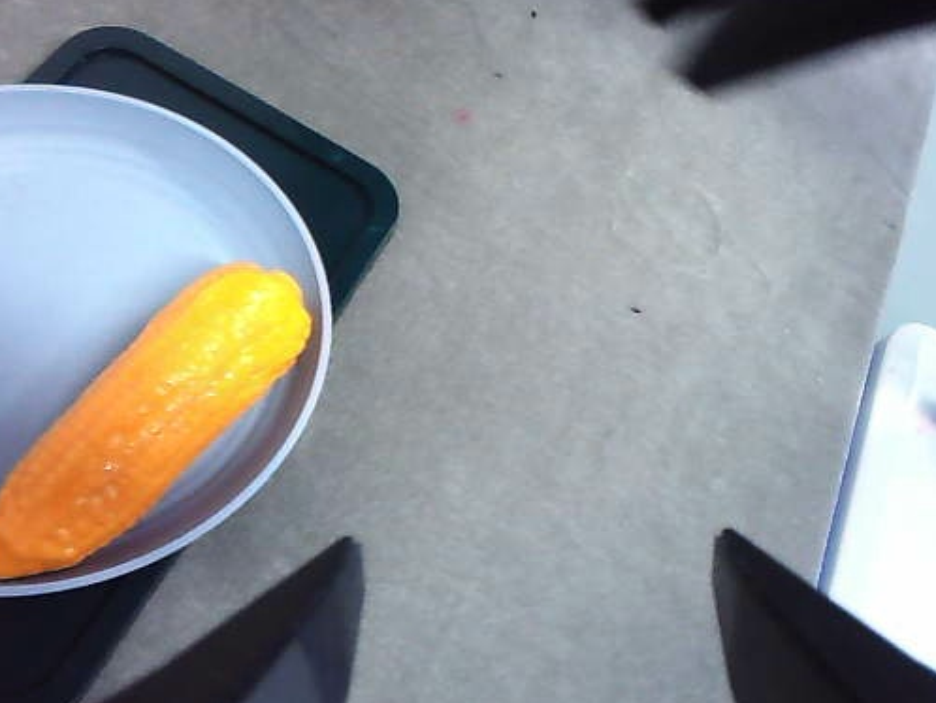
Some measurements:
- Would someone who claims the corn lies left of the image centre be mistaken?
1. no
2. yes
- 1.
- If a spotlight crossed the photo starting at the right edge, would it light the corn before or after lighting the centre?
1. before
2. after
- 2.
